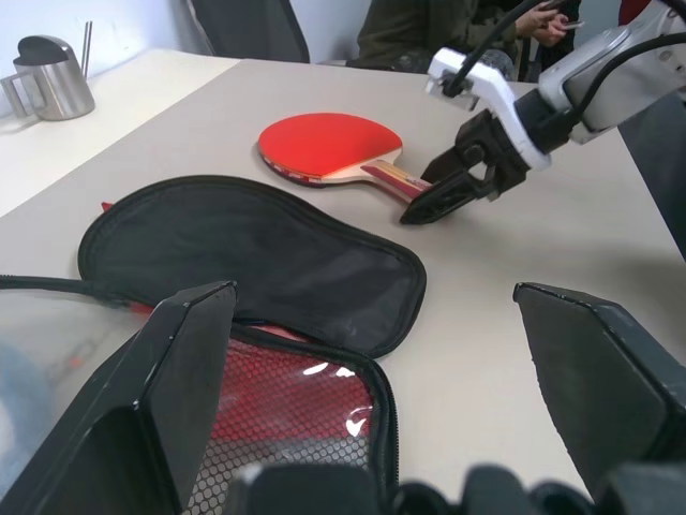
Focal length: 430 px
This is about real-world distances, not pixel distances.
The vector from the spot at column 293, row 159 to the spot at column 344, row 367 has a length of 26.6cm.
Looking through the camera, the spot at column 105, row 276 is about 31.1cm away.
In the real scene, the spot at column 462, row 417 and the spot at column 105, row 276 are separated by 26.5cm, point to point.
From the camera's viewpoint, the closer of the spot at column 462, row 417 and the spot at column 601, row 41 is the spot at column 462, row 417.
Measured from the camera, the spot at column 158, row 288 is 30.2cm away.
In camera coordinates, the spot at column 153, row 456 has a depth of 6.2cm.
